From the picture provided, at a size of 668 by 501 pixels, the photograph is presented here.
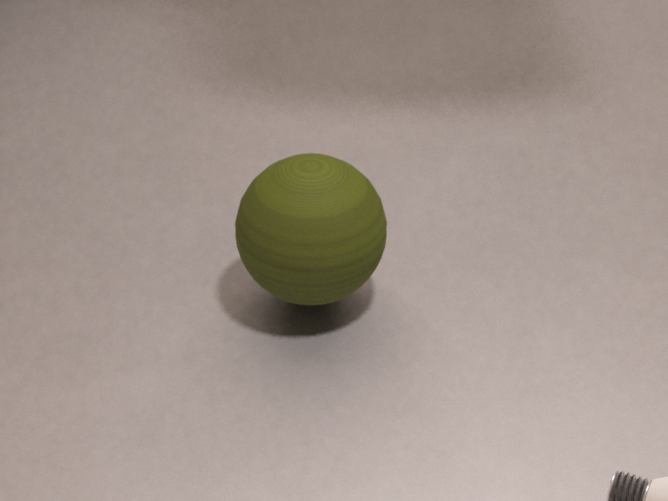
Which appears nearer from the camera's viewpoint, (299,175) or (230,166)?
(299,175)

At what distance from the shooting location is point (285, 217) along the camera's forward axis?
1.849ft

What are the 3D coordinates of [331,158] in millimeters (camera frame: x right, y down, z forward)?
(-1, -34, 583)

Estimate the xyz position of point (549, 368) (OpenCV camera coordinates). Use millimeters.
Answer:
(78, 43, 570)

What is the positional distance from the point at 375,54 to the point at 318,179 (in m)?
0.21

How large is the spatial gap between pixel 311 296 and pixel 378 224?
0.118 ft

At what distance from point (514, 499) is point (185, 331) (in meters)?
0.14

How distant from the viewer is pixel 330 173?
22.50 inches

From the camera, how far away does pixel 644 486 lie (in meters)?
0.50

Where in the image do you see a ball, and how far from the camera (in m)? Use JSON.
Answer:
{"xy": [311, 229], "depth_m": 0.562}

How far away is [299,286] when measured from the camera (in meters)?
0.57

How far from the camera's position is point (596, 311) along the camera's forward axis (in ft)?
1.96

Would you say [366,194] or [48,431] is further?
[366,194]

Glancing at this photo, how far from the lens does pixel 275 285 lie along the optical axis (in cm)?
57.6

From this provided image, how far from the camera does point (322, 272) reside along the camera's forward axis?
1.862 ft

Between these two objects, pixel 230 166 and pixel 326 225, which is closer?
pixel 326 225

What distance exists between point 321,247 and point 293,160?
37 millimetres

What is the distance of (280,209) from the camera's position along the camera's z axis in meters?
0.56
